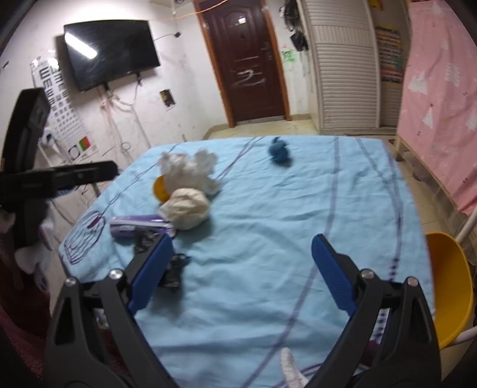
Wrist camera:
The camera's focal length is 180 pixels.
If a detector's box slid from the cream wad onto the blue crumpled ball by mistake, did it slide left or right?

Right.

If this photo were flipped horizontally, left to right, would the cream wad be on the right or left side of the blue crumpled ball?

Right.

